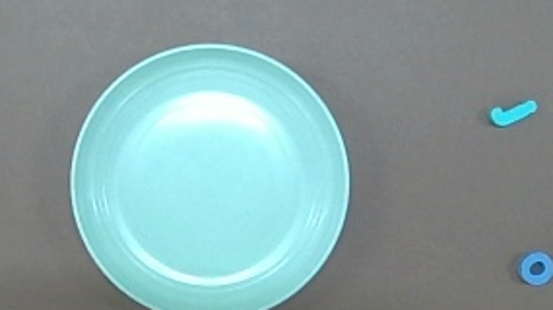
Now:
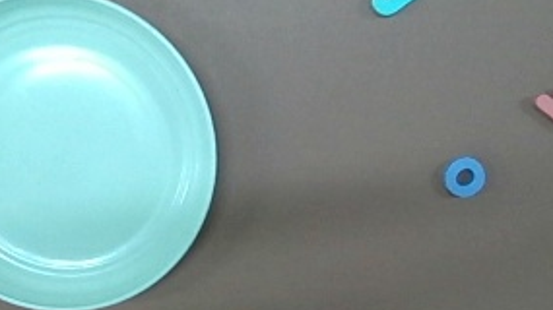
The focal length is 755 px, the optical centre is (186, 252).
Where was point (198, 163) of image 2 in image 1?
[325, 216]
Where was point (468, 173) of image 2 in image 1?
[540, 265]
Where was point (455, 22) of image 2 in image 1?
[551, 142]
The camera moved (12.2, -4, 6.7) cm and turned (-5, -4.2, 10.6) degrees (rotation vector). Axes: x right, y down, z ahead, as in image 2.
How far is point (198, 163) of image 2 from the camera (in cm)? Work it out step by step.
In image 1: (325, 216)
Lens distortion: small
Without the rotation = (325, 216) rotated by (5, 4.2, -10.6) degrees = (369, 118)
Shift in x = 369 - 198 = 171 px
Pixels from centre = 369 - 186 = 183 px
Depth = (focal length · move right - pixels from centre · move ahead) / shift = (755 · 12.2 - 183 · 6.7) / 171 = (9211 - 1226.1) / 171 = 7984.9 / 171 = 46.7 cm
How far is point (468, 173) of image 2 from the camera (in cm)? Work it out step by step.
In image 1: (540, 265)
Lens distortion: small
Without the rotation = (540, 265) rotated by (5, 4.2, -10.6) degrees = (602, 125)
Shift in x = 602 - 468 = 134 px
Pixels from centre = 602 - 186 = 416 px
Depth = (focal length · move right - pixels from centre · move ahead) / shift = (755 · 12.2 - 416 · 6.7) / 134 = (9211 - 2787.2) / 134 = 6423.8 / 134 = 47.9 cm
